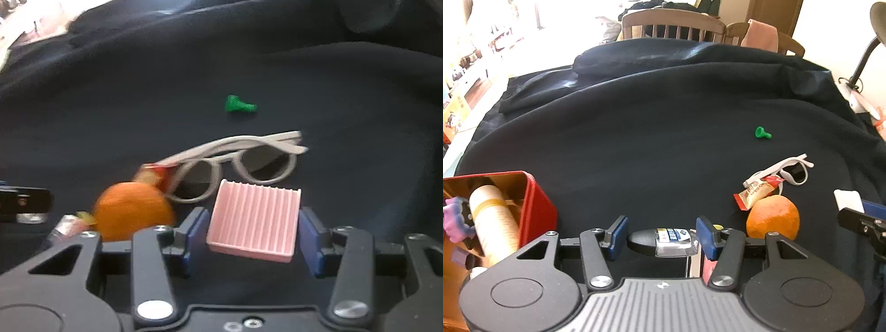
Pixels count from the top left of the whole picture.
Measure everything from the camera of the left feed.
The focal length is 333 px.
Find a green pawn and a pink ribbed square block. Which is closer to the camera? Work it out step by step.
Green pawn: at (239, 104), depth ≈ 31.1 cm
Pink ribbed square block: at (255, 221), depth ≈ 12.8 cm
Depths: 12.8 < 31.1
Answer: pink ribbed square block
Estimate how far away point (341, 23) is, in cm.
35.6
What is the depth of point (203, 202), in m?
0.247
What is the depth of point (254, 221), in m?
0.128
